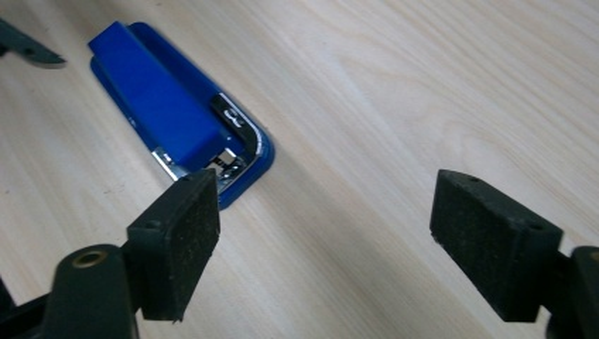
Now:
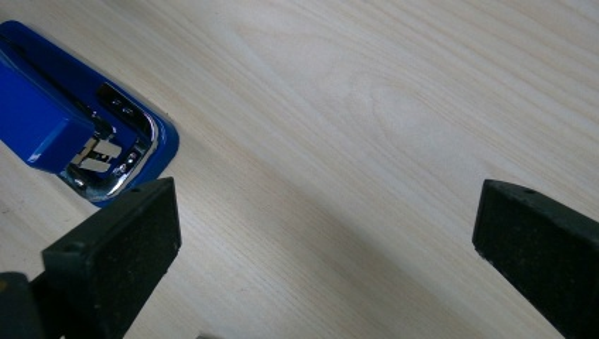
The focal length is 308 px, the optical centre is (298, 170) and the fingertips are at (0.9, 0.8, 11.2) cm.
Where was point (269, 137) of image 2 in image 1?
[360, 167]
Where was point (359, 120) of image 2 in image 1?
[447, 166]
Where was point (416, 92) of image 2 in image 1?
[505, 149]
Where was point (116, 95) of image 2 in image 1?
[229, 107]
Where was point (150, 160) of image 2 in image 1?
[249, 170]
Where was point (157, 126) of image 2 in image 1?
[261, 140]
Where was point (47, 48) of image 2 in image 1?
[169, 52]
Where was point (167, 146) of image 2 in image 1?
[265, 159]
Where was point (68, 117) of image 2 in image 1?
[217, 128]
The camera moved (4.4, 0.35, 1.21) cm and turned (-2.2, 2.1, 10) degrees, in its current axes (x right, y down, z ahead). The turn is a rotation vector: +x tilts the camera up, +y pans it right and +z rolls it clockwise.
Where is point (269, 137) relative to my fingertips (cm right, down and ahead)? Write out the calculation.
Match in image 1: (360, 167)
Lens distortion: small
Corrected for the turn = (360, 167) rotated by (2.2, -2.1, -10) degrees = (346, 146)
Shift in x = 346 - 269 = 77 px
Pixels from centre = 346 - 298 = 48 px
Depth = (focal length * move right - pixels from centre * move ahead) / shift = (308 * 4.4 - 48 * 1.21) / 77 = (1355.2 - 58.08) / 77 = 1297.12 / 77 = 16.8 cm
Right of the camera = (x - centre x) * depth / focal length = (269 - 298) * 16.8 / 308 = -1.6 cm
Down from the camera = (y - centre y) * depth / focal length = (137 - 170) * 16.8 / 308 = -1.8 cm
From the fingertips = (right, down, depth) - fingertips = (-1.6, -1.8, 16.8) - (0.9, 0.8, 11.2) = (-2.5, -2.6, 5.6) cm
If I closed now, would that point be between the fingertips? no
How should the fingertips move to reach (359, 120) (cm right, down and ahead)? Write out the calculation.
Match in image 1: (447, 166)
Lens distortion: small
Corrected for the turn = (447, 166) rotated by (2.2, -2.1, -10) degrees = (430, 130)
Shift in x = 430 - 359 = 71 px
Pixels from centre = 430 - 298 = 132 px
Depth = (focal length * move right - pixels from centre * move ahead) / shift = (308 * 4.4 - 132 * 1.21) / 71 = (1355.2 - 159.72) / 71 = 1195.48 / 71 = 16.8 cm
Right of the camera = (x - centre x) * depth / focal length = (359 - 298) * 16.8 / 308 = 3.3 cm
Down from the camera = (y - centre y) * depth / focal length = (120 - 170) * 16.8 / 308 = -2.7 cm
From the fingertips = (right, down, depth) - fingertips = (3.3, -2.7, 16.8) - (0.9, 0.8, 11.2) = (2.4, -3.5, 5.6) cm
If I closed now, would that point be between the fingertips? no
